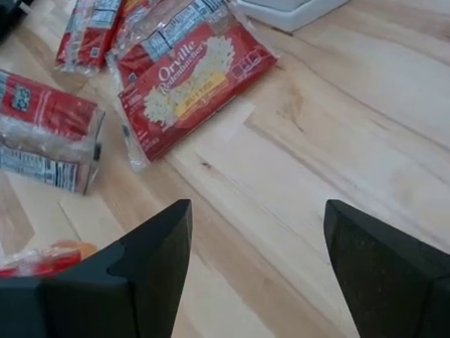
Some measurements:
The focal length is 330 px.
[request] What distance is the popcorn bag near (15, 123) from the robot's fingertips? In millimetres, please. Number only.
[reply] 315
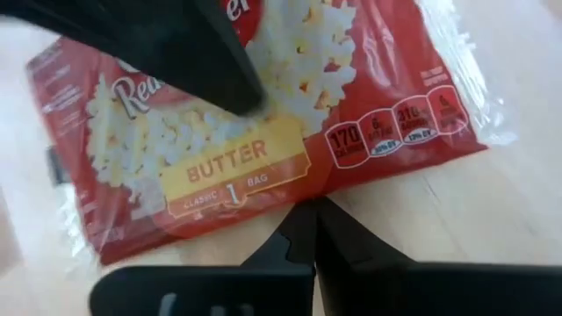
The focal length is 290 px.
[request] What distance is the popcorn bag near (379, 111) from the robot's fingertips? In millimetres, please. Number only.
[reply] 44
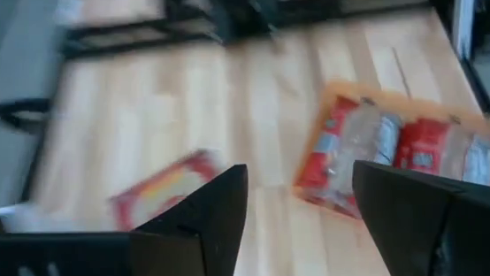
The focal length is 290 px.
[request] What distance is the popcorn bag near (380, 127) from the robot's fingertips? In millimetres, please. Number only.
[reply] 329
